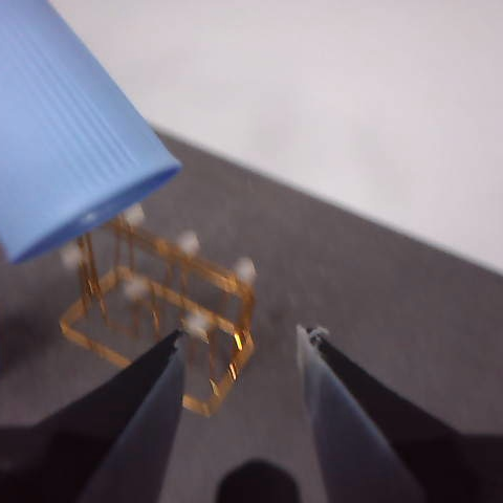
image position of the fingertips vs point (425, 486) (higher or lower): higher
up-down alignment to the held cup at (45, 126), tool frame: 47 mm up
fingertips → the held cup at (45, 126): 145 mm
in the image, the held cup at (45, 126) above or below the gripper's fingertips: above
